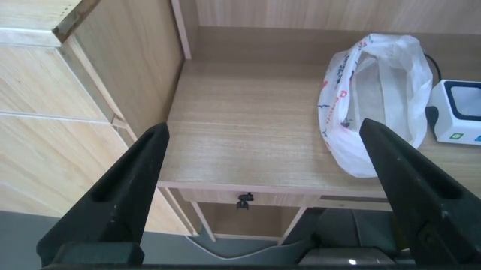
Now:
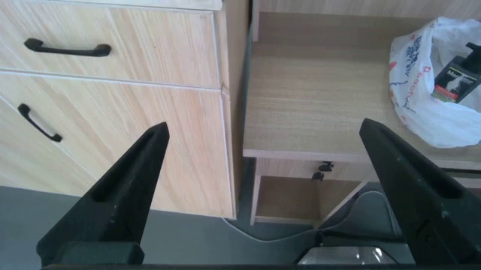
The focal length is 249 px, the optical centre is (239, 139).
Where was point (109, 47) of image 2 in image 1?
out of view
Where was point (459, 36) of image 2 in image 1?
[398, 52]
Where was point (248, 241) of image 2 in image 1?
[209, 258]
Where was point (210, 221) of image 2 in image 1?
[172, 238]
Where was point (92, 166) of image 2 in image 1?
[28, 189]
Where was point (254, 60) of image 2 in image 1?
[183, 80]
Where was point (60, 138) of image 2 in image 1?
out of view
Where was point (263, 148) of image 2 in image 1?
[173, 178]
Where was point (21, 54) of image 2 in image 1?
out of view
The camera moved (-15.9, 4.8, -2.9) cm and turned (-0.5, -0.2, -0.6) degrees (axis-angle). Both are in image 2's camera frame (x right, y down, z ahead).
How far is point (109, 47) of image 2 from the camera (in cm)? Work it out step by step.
Match in image 1: out of view, so can't triangulate
Estimated depth ~ 34.4 cm
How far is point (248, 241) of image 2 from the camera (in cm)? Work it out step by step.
Match in image 1: (209, 258)
Lens distortion: small
With the camera's turn undone = (209, 258) rotated by (0.5, 0.2, 0.6) degrees = (209, 255)
Shift in x = 209 - 248 = -39 px
Pixels from centre = 209 - 239 = -30 px
Depth = (focal length * move right - pixels from centre * move ahead) / shift = (249 * (-15.9) - (-30) * (-2.9)) / (-39) = (-3959.1 - 87) / (-39) = -4046.1 / (-39) = 103.7 cm
